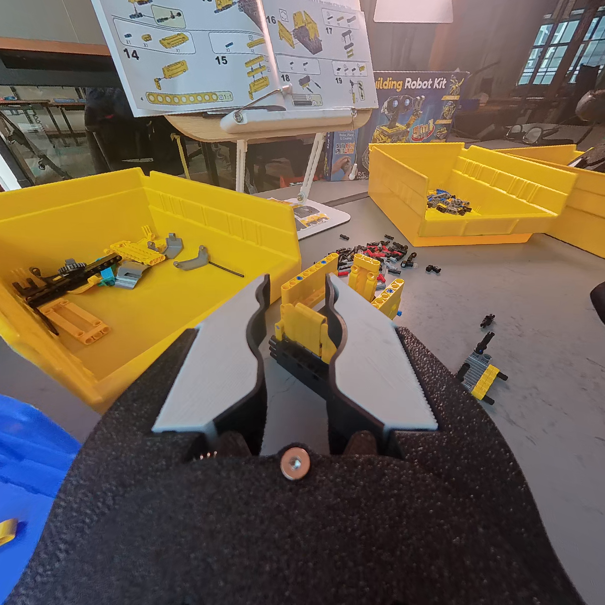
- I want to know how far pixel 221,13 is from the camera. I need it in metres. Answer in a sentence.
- The distance between the lens and pixel 221,13 is 0.269m.
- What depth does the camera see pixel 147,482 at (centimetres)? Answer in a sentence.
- From the lens, pixel 147,482 is about 5.2cm away.
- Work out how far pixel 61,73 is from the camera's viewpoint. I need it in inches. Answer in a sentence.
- Along the camera's viewing axis, pixel 61,73 is 43.0in out.
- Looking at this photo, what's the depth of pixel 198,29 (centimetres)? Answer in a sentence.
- In this image, the depth of pixel 198,29 is roughly 26.4cm.
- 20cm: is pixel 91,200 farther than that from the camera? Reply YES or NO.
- YES
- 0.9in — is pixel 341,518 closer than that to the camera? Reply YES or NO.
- NO
